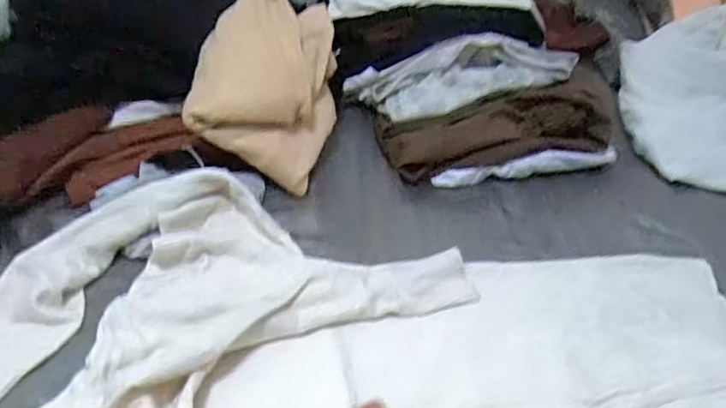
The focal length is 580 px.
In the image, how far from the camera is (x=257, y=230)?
0.605m

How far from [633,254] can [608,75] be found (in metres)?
0.393

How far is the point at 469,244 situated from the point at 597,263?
0.136 m

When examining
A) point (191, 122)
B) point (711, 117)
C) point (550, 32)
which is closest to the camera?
point (191, 122)

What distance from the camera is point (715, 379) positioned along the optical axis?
20.19 inches

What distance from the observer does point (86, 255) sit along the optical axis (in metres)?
0.566

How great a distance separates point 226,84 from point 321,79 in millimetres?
117

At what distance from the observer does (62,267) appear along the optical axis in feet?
1.805

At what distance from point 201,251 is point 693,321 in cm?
48.6

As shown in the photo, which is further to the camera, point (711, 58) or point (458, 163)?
point (711, 58)

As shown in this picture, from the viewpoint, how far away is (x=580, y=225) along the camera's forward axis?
688 mm

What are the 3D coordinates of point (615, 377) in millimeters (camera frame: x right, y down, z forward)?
(219, 150, 506)

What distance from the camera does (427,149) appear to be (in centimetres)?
73.4

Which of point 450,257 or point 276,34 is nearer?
point 450,257

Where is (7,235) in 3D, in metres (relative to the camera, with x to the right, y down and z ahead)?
(-0.371, 0.033, 0.609)

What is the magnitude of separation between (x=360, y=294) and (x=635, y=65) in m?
0.576

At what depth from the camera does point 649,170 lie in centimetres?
74.2

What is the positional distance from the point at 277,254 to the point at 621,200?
0.421 m

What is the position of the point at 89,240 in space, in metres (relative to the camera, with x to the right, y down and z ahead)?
(-0.267, 0.036, 0.571)

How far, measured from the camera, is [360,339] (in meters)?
0.529

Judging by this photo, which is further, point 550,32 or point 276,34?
point 550,32

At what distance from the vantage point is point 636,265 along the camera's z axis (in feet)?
2.073

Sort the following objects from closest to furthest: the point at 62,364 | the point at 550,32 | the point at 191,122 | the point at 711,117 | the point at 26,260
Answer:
the point at 62,364 < the point at 26,260 < the point at 191,122 < the point at 711,117 < the point at 550,32
